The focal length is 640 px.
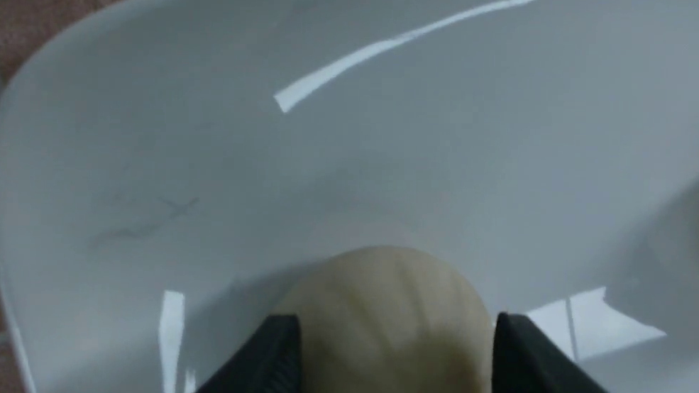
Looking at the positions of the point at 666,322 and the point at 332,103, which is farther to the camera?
the point at 666,322

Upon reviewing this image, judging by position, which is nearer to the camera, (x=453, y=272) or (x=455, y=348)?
(x=455, y=348)

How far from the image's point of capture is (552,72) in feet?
0.469

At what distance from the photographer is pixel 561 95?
145 millimetres

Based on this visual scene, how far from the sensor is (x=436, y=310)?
0.397 feet

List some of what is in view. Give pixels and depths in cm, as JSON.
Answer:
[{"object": "beige bun", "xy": [387, 299], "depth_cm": 11.9}]

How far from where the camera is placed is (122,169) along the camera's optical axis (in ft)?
0.396

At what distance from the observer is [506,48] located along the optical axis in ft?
0.452

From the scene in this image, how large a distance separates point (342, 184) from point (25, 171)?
0.193 ft

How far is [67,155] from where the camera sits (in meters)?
0.114

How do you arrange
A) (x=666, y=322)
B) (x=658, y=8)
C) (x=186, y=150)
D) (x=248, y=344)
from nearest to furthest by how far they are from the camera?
(x=248, y=344) < (x=186, y=150) < (x=658, y=8) < (x=666, y=322)

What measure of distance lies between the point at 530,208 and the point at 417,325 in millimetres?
49

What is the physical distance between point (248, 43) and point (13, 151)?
0.144ft

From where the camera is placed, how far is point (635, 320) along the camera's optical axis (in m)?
0.166

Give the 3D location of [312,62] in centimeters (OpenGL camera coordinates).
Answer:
(-0.7, 2.6, -12.6)

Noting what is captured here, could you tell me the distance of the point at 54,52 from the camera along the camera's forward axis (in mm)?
109

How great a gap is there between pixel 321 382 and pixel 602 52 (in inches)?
3.79

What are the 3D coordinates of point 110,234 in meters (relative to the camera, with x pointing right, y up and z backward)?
(-0.045, -0.007, -0.124)
